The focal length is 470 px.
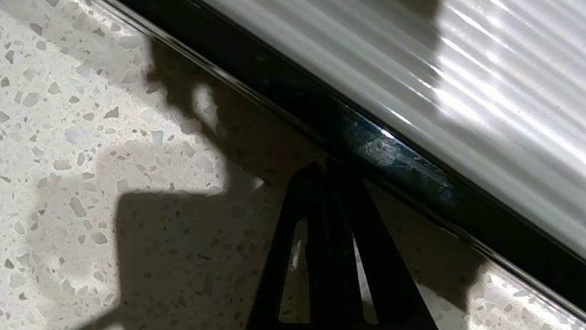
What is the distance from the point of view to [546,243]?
0.085m

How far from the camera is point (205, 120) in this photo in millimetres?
151

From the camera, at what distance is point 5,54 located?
5.86 inches

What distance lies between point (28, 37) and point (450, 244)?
0.150m

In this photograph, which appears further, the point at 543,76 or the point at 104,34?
the point at 104,34

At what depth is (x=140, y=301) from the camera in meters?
0.152

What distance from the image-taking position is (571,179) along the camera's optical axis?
0.087 metres

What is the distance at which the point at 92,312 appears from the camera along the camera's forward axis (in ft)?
0.497

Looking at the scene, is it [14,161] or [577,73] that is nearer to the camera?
[577,73]

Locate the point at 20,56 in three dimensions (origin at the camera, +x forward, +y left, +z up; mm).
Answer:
(149, 86, 34)

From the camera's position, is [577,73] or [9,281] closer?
[577,73]

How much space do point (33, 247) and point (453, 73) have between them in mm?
138

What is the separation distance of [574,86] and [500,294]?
0.093m

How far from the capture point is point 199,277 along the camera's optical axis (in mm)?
152

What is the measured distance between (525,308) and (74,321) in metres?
0.153

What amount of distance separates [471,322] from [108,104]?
0.461 feet

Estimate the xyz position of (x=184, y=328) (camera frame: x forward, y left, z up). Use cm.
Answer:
(15.2, 3.7, -5.5)

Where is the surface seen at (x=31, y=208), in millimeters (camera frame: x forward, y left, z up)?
(150, 86, -14)

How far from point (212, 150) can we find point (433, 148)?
0.083m

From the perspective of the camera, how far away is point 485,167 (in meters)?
0.086

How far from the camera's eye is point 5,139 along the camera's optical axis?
0.149 metres
